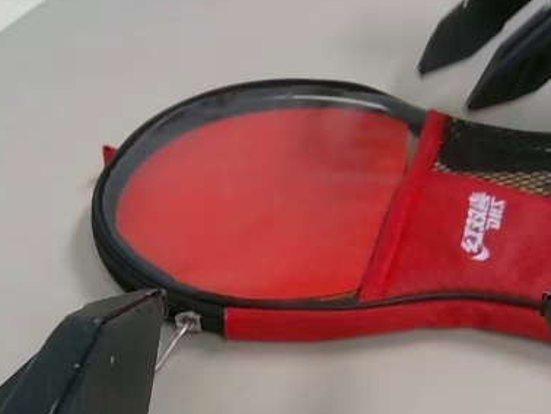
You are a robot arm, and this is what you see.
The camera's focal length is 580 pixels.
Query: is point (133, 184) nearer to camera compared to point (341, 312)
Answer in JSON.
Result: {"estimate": false}
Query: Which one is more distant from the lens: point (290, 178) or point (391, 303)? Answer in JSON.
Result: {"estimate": "point (290, 178)"}
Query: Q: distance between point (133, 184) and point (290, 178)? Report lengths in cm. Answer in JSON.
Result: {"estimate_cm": 7.9}
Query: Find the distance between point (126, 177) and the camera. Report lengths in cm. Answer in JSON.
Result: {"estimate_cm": 29.9}
